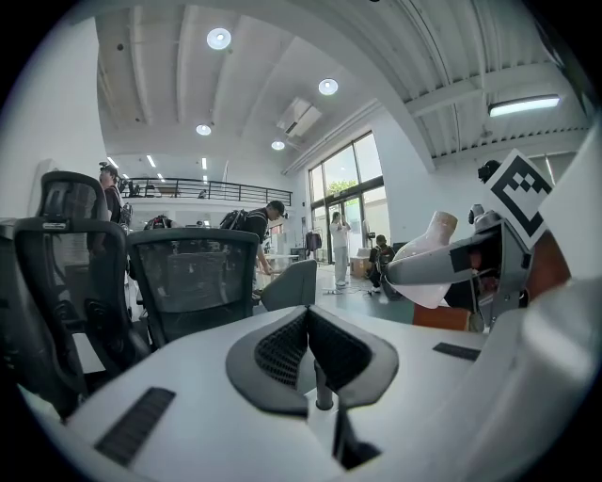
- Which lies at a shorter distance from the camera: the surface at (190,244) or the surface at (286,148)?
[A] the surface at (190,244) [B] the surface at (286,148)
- A
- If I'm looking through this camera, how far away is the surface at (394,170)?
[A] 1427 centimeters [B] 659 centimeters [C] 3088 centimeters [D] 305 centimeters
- D
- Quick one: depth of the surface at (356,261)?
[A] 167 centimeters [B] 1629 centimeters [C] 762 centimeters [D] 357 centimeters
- D
